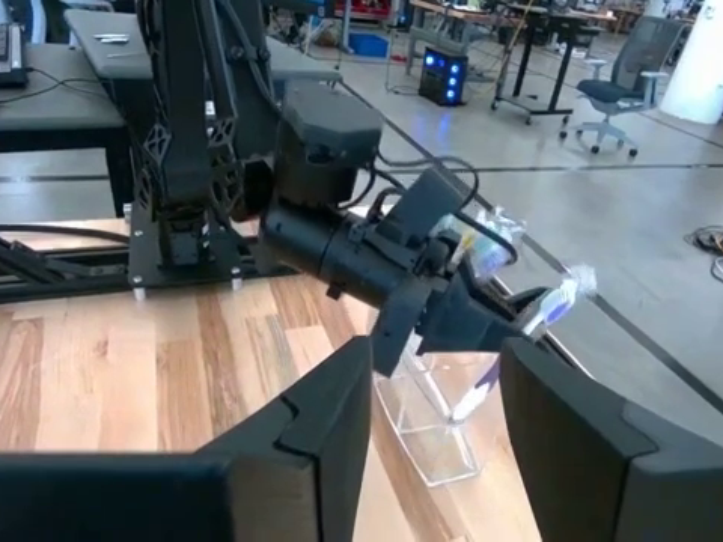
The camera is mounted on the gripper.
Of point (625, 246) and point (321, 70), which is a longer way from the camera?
point (625, 246)
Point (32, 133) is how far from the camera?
86.7 centimetres
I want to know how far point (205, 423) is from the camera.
44.1 centimetres
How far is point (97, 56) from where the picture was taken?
94.6 centimetres
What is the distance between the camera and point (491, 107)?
512.8 centimetres
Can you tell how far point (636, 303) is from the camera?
231.7 centimetres
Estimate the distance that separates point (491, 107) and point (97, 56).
478.6 centimetres
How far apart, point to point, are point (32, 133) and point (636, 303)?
244.5 centimetres
